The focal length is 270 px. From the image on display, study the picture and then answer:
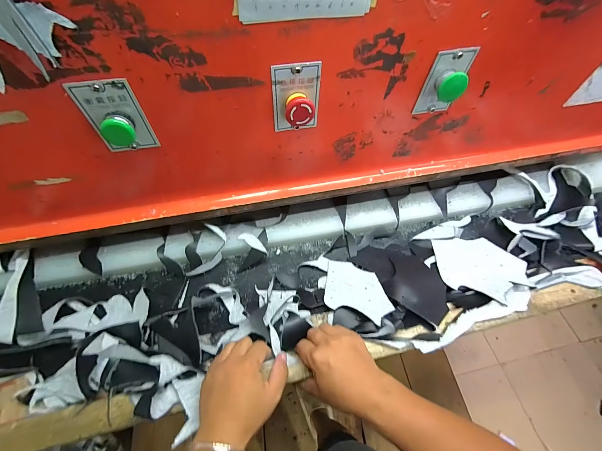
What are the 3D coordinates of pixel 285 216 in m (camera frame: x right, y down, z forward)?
(-0.031, -0.018, 0.525)

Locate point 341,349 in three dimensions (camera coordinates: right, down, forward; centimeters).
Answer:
(5.1, 15.5, 33.7)

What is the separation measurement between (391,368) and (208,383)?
3.678 feet

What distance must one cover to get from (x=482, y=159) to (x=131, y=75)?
606mm

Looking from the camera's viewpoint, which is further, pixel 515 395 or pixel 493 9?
pixel 515 395

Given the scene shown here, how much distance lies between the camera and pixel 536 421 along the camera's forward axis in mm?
1215

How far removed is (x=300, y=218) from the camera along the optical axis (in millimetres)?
530

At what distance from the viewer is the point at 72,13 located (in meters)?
0.230

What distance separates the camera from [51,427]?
0.328m

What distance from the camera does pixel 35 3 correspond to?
21.8cm

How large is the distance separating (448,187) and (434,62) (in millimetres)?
302

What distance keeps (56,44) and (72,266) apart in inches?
14.98

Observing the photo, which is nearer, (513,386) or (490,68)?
(490,68)

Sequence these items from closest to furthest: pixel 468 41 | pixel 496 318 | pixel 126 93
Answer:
pixel 126 93, pixel 468 41, pixel 496 318

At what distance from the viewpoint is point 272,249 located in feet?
1.737

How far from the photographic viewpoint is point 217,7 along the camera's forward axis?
24.9cm

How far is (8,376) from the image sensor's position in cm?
38.9

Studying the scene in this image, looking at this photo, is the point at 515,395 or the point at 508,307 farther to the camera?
the point at 515,395

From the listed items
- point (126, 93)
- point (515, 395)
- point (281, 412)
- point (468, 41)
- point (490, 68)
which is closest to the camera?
point (126, 93)

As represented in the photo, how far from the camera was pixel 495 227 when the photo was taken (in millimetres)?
566

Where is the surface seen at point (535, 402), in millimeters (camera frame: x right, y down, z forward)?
(1089, 824, 1250)

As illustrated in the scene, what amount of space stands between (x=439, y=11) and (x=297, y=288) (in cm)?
42.4

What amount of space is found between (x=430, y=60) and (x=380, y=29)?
0.296 feet
